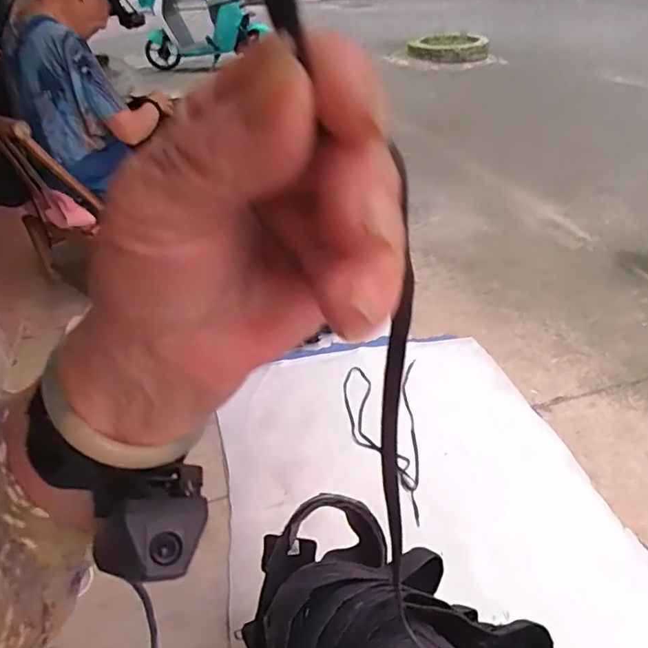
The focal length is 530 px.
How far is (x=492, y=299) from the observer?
1784 mm

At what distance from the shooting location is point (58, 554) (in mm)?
261

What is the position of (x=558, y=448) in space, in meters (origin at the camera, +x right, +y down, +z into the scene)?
(0.554, 0.294, 1.198)

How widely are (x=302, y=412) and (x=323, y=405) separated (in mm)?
55

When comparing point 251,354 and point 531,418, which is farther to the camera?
point 531,418

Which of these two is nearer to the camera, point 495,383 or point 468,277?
point 495,383

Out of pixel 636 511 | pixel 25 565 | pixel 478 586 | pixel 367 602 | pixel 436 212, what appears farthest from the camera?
pixel 436 212

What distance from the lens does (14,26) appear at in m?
1.375

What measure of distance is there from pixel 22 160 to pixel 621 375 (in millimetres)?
1729

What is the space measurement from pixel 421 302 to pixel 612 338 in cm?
60.0

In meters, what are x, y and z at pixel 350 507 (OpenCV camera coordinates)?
(0.039, 0.267, 0.752)

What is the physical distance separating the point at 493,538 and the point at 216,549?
1.769ft

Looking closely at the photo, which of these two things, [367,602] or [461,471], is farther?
[461,471]

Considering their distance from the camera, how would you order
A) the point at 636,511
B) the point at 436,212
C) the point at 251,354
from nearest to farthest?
the point at 251,354
the point at 636,511
the point at 436,212

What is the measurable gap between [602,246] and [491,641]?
185.1 centimetres

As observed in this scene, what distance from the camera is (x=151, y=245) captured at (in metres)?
0.130

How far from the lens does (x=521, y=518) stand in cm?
102.0

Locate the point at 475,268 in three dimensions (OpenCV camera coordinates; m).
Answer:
(0.553, -0.199, 1.888)

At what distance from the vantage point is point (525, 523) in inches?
39.85

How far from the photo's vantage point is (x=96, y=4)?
1.446 metres

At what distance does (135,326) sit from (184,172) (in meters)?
0.053

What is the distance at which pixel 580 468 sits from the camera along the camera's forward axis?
1.157m

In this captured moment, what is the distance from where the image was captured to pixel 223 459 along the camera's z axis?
118.1 cm
